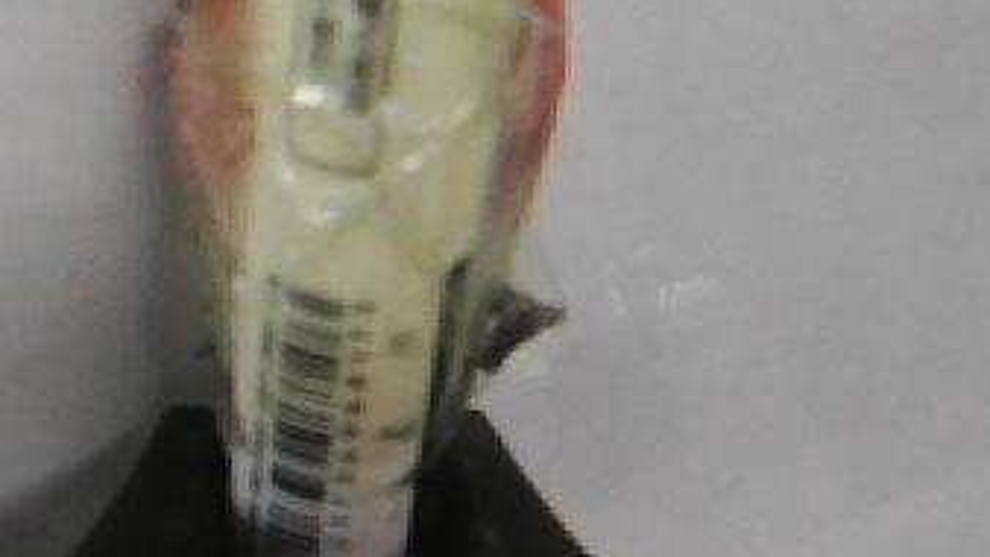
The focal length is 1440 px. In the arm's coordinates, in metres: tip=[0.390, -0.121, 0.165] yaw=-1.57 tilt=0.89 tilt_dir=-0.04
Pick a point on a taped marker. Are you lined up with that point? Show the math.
Taped marker: at (344, 221)
Spot straight below the gripper: (324, 514)
Gap right in the image ≈ -0.002 m
Gap up in the image ≈ 0.007 m
Image right, in the arm's axes = (cos(yaw), sin(yaw)) = (cos(-1.57), sin(-1.57)) = (0.001, -1.000)
Image up, in the arm's axes = (-sin(yaw), cos(yaw)) = (1.000, 0.001)
Move = gap right × image right + gap up × image up = -0.002 × (0.001, -1.000) + 0.007 × (1.000, 0.001) = (0.007, 0.002) m
Goal = tip + move = (0.390, -0.121) + (0.007, 0.002) = (0.397, -0.119) m
Distance to move = √(0.007² + 0.002²) = 0.007 m
Lined up (within 0.02 m)? 0.007 < 0.02, so yes
